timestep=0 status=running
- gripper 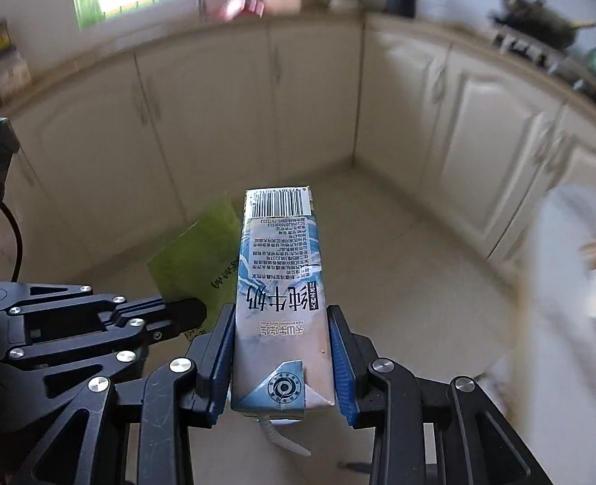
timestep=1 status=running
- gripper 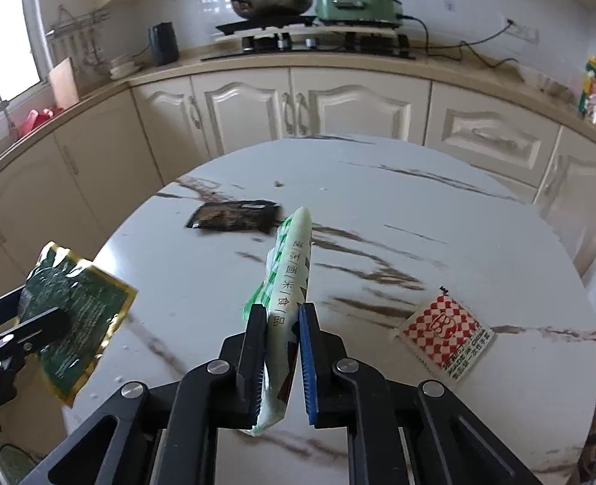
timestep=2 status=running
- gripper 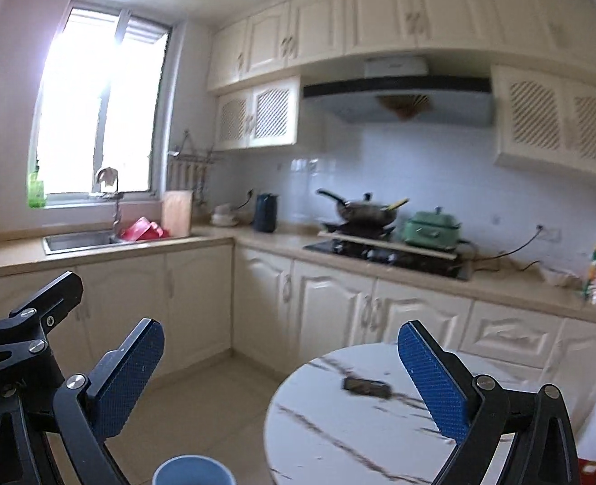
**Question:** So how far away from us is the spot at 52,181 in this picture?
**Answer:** 113.0 centimeters

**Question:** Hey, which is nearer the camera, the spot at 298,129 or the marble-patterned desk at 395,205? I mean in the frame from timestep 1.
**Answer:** the marble-patterned desk at 395,205

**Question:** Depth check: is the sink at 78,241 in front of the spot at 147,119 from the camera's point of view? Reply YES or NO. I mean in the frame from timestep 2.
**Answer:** YES

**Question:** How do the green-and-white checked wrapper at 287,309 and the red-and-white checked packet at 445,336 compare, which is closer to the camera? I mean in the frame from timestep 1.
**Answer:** the green-and-white checked wrapper

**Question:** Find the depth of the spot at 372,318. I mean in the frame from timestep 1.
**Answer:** 20.0 centimeters

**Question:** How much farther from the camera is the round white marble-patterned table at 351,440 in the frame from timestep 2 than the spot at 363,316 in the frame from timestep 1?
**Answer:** 13.3 centimeters

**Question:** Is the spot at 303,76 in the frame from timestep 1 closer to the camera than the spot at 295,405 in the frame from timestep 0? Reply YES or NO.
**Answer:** NO

